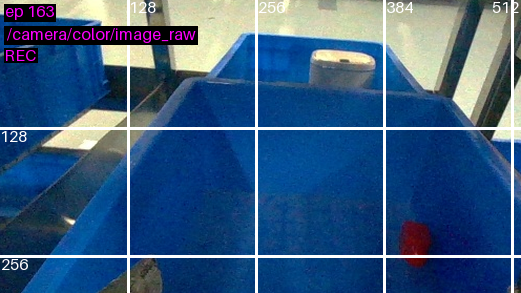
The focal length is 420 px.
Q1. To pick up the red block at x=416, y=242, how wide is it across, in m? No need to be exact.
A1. 0.04 m

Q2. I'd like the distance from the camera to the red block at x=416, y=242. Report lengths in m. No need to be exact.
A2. 0.52 m

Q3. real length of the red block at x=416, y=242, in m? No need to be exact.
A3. 0.06 m

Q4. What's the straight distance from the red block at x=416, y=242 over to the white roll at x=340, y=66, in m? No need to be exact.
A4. 0.43 m

